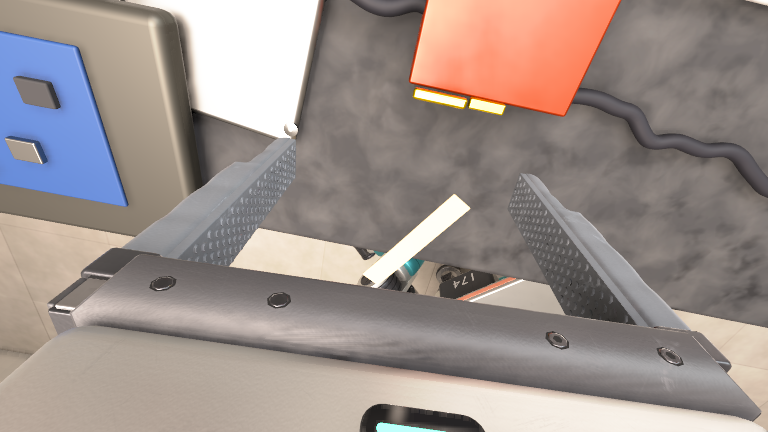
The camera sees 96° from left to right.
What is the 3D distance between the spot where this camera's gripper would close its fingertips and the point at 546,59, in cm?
19.6

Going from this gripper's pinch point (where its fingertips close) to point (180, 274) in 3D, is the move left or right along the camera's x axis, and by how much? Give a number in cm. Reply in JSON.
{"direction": "left", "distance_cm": 5.6}

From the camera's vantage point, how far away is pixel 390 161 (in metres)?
0.417

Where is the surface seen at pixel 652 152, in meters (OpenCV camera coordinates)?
(0.301, -0.071, 0.392)

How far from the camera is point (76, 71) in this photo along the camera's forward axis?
0.329 meters

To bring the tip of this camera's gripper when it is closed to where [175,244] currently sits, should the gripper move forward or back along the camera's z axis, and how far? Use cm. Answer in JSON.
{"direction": "back", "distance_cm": 10.6}

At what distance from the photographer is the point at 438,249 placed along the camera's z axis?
18.81 inches

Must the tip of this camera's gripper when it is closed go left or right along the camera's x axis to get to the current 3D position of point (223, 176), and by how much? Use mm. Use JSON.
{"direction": "left", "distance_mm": 78}

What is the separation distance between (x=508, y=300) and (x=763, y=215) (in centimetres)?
40.3

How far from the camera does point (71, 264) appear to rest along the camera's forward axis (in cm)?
154.6

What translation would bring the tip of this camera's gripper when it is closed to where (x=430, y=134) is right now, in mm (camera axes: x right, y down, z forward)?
(40, -68, 191)

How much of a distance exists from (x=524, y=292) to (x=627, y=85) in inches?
17.99

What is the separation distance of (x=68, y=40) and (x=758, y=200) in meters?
0.748

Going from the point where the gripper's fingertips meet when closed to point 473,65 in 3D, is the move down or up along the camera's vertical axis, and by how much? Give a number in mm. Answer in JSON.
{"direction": "up", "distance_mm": 109}

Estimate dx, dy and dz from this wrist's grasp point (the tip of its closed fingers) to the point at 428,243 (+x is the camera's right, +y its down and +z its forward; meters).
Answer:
(0.047, 0.061, 0.264)

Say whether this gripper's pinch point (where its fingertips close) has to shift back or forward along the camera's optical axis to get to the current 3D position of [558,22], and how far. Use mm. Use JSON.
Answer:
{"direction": "forward", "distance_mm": 82}

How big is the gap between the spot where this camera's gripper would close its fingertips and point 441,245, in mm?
283

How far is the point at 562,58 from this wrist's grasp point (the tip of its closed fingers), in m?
0.204

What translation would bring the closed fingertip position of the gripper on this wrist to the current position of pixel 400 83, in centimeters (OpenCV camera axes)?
(0.5, -11.6, 16.5)

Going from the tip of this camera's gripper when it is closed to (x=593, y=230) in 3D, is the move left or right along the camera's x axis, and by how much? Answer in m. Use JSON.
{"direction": "right", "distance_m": 0.075}
